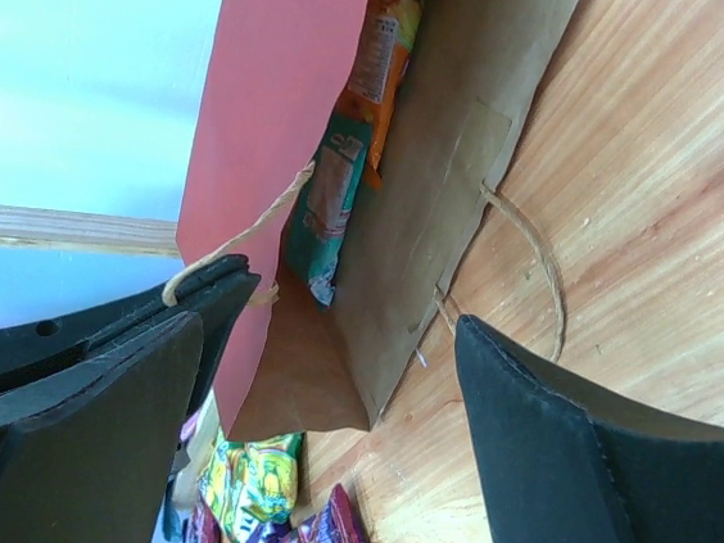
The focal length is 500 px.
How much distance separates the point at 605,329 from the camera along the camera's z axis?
0.228m

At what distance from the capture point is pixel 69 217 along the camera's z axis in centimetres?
51.6

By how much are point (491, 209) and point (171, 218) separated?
1.897 feet

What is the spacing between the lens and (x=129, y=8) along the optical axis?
497 mm

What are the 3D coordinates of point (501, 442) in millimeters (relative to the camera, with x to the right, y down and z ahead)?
(30, 36, 107)

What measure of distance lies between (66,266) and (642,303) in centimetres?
79.2

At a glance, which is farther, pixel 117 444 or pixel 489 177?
pixel 489 177

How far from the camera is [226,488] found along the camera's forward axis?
2.067 feet

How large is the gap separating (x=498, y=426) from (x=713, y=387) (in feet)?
0.428

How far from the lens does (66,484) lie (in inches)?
3.04

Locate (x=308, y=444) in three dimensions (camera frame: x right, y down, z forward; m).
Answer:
(-0.053, 0.171, 0.493)

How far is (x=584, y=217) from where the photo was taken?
9.44 inches

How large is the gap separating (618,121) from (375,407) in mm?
260

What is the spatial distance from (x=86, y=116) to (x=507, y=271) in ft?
1.767

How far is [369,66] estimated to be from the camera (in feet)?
1.245

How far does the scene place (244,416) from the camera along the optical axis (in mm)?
347

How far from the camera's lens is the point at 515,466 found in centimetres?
9.8

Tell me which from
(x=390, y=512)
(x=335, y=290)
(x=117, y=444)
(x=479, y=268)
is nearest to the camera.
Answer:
(x=117, y=444)

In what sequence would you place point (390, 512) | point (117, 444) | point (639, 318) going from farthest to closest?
point (390, 512), point (639, 318), point (117, 444)

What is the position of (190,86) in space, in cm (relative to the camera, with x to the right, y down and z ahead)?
(-20.4, -22.0, 58.3)

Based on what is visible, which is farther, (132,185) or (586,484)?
(132,185)

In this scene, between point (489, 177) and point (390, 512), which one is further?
point (390, 512)

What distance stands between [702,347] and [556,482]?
151 mm
